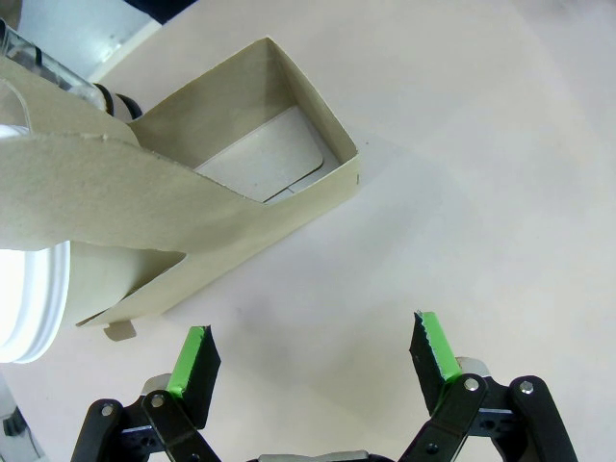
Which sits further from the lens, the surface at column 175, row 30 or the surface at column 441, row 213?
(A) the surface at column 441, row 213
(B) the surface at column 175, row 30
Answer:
(B)
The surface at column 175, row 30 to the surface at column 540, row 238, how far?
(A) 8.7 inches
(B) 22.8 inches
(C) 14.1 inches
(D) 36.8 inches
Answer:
(C)
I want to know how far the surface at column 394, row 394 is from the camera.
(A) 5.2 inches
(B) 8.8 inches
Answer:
(B)
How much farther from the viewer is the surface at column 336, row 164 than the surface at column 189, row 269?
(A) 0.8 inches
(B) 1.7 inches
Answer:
(B)
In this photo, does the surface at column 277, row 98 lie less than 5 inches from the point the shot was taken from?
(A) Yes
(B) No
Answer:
(B)
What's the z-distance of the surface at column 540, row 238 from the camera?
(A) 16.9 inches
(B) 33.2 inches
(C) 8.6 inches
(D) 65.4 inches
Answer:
(C)
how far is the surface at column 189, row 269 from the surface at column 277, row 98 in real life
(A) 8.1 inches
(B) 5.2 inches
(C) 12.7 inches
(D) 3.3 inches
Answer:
(B)
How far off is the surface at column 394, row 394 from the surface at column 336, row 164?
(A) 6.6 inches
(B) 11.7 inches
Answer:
(A)
